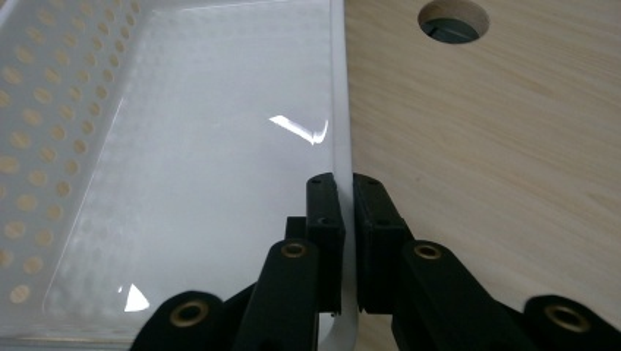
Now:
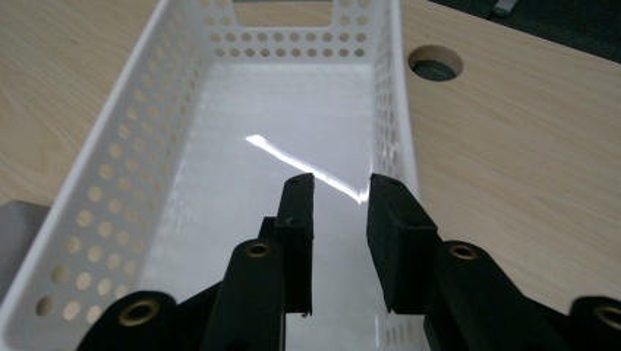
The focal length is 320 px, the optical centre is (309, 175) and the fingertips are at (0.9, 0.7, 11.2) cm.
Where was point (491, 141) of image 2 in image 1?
[526, 119]
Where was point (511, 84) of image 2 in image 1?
[553, 44]
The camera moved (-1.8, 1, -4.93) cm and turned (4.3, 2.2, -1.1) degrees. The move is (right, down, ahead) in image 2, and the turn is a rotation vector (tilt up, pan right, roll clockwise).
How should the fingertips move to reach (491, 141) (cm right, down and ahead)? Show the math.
Match in image 1: (526, 119)
Lens distortion: small
With the camera's turn undone = (526, 119) rotated by (-4.3, -2.2, 1.1) degrees = (507, 148)
Parallax in x = 507 - 491 = 16 px
Pixels from centre = 507 - 309 = 198 px
Depth = (focal length × move right - pixels from centre × move ahead) / parallax = (320 × (-1.8) - 198 × (-4.93)) / 16 = (-576 - (-976.14)) / 16 = 400.14 / 16 = 25.0 cm
Right of the camera = (x - centre x) × depth / focal length = (491 - 309) × 25.0 / 320 = 14.2 cm
Down from the camera = (y - centre y) × depth / focal length = (141 - 175) × 25.0 / 320 = -2.7 cm
From the fingertips = (right, down, depth) - fingertips = (14.2, -2.7, 25.0) - (0.9, 0.7, 11.2) = (13.3, -3.4, 13.8) cm
Between the fingers? no
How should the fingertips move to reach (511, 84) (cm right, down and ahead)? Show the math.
Match in image 1: (553, 44)
Lens distortion: small
With the camera's turn undone = (553, 44) rotated by (-4.3, -2.2, 1.1) degrees = (530, 79)
Parallax in x = 530 - 511 = 19 px
Pixels from centre = 530 - 309 = 221 px
Depth = (focal length × move right - pixels from centre × move ahead) / parallax = (320 × (-1.8) - 221 × (-4.93)) / 19 = (-576 - (-1089.53)) / 19 = 513.53 / 19 = 27.0 cm
Right of the camera ≈ 17.2 cm
Down from the camera ≈ -7.8 cm
From the fingertips = (right, down, depth) - fingertips = (17.2, -7.8, 27.0) - (0.9, 0.7, 11.2) = (16.3, -8.5, 15.8) cm
Between the fingers? no
